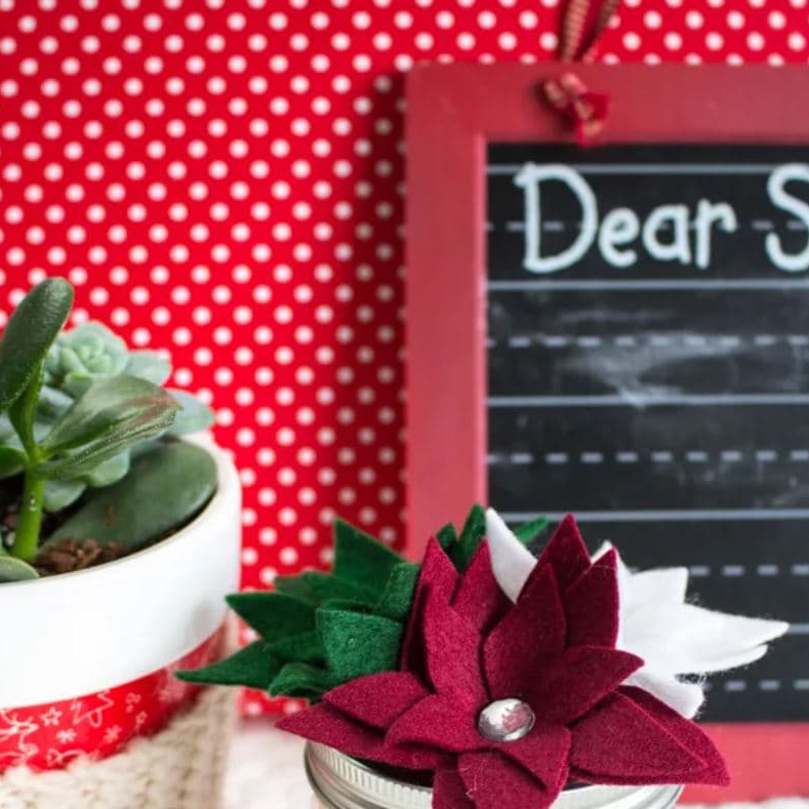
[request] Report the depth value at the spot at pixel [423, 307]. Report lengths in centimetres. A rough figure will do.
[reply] 60 centimetres
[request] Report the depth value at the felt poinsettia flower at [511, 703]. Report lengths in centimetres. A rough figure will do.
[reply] 45 centimetres
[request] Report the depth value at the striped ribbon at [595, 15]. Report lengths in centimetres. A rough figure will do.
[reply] 61 centimetres
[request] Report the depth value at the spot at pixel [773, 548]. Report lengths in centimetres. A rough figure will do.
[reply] 61 centimetres
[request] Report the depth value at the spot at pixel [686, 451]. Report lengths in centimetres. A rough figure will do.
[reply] 61 centimetres
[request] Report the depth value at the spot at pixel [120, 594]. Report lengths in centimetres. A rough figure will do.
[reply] 48 centimetres
